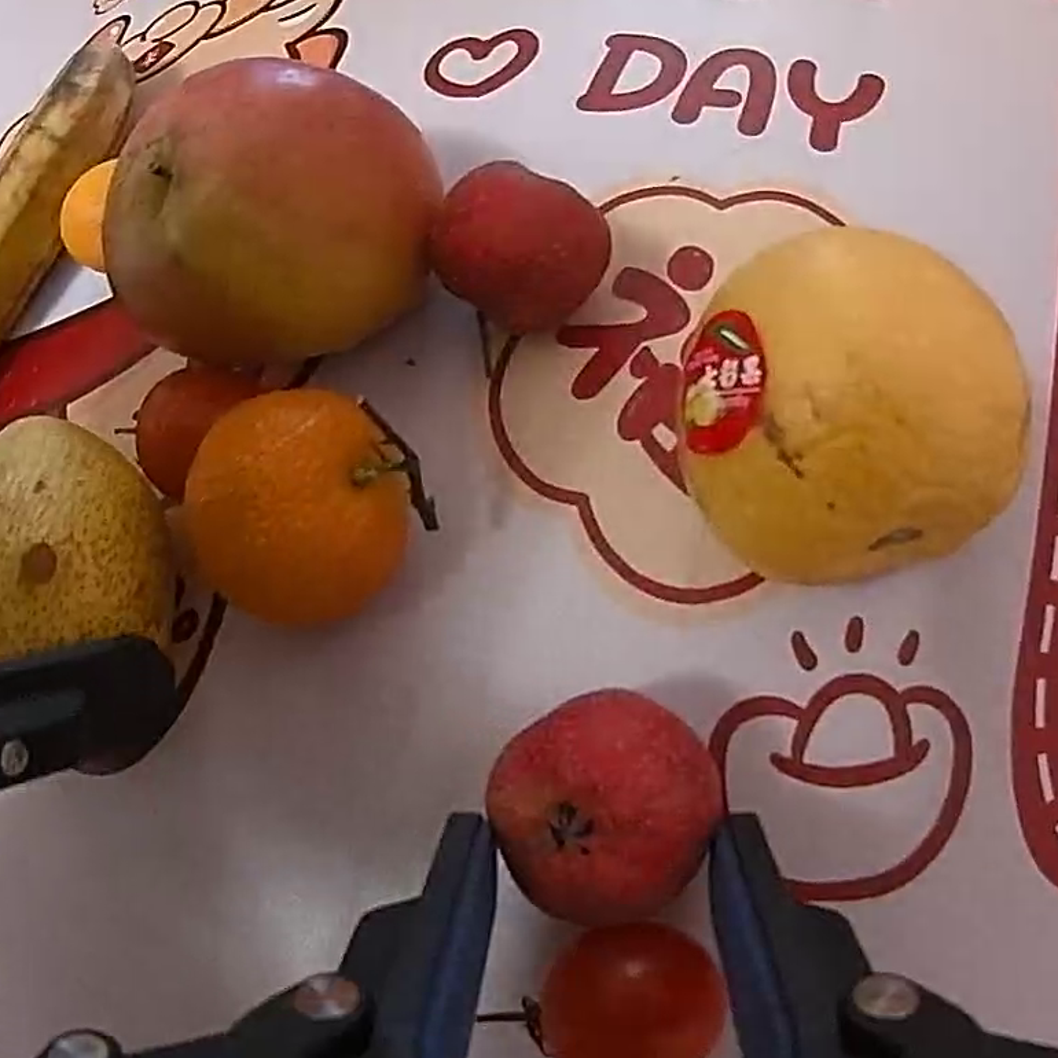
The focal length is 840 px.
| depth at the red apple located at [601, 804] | 10.9 cm |
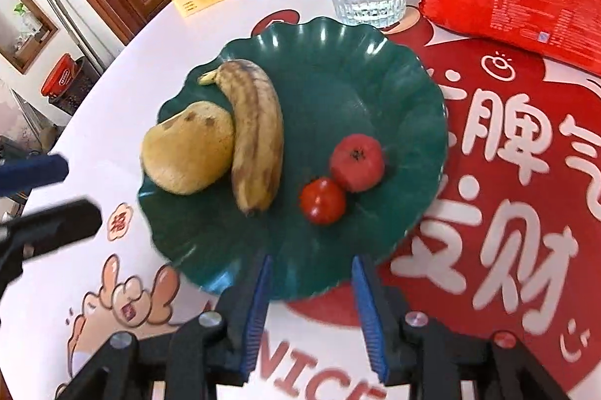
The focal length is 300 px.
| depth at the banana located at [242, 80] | 21.7 cm |
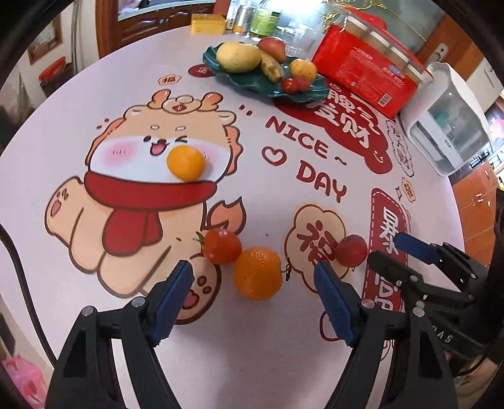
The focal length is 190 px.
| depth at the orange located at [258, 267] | 12.6 cm |
